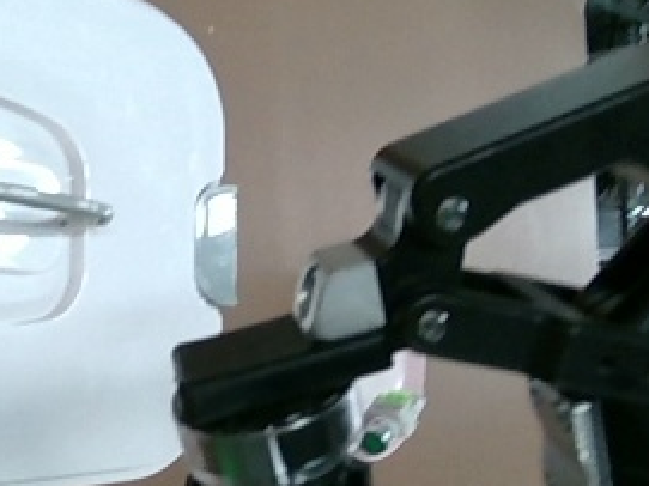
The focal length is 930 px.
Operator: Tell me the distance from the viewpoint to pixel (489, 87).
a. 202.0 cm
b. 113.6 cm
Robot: b
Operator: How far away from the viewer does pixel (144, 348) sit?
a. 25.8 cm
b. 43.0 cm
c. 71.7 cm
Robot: b
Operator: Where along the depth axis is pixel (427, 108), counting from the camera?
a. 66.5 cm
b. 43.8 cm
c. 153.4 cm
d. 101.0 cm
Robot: d
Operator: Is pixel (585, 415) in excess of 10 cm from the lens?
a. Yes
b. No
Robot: a
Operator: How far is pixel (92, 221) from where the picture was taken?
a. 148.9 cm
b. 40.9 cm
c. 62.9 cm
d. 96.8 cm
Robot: b
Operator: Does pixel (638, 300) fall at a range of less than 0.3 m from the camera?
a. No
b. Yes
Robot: b
